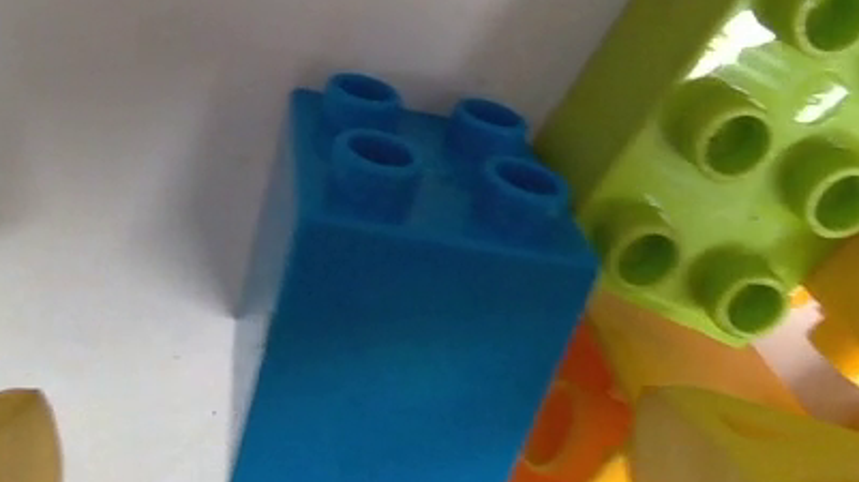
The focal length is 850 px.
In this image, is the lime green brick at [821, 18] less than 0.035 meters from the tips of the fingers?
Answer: no
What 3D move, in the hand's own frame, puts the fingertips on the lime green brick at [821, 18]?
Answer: right: 0.050 meters, up: 0.043 meters, forward: 0.015 meters
